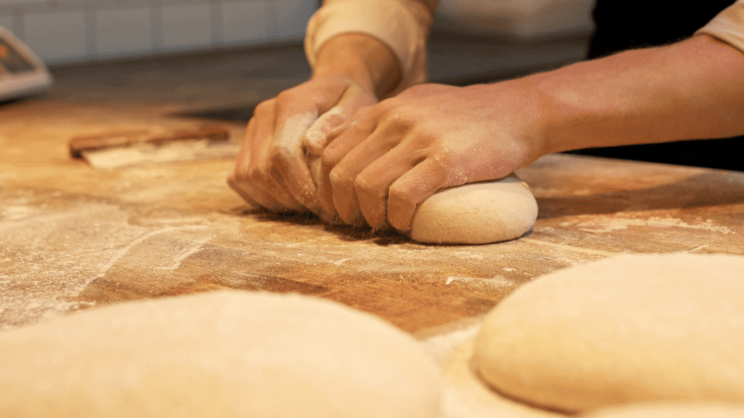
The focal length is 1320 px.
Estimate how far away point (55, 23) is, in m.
1.802
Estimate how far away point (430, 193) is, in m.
0.756
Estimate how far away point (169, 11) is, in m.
1.940
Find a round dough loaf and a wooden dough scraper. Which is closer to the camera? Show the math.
Round dough loaf: at (741, 338), depth: about 54.3 cm
Wooden dough scraper: at (153, 147), depth: about 105.8 cm
Compare the depths: 54.3 < 105.8
Closer: round dough loaf
